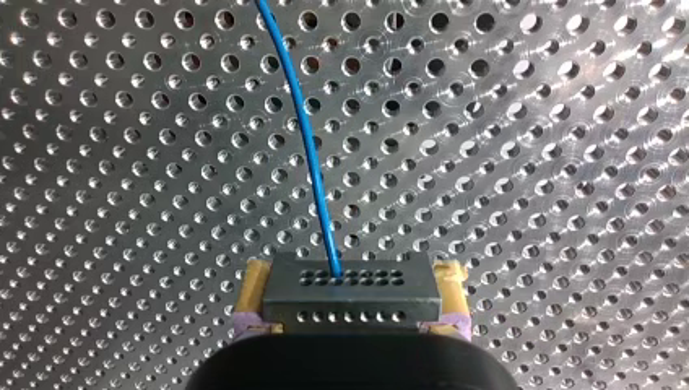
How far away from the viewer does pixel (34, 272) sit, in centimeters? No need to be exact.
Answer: 33 cm
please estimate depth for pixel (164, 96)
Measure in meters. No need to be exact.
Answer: 0.26 m
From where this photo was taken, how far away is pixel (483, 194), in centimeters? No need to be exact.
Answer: 26 cm
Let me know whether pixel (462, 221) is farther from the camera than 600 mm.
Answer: nope
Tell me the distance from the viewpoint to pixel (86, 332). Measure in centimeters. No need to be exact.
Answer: 35 cm
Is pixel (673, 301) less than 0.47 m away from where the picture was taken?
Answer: yep
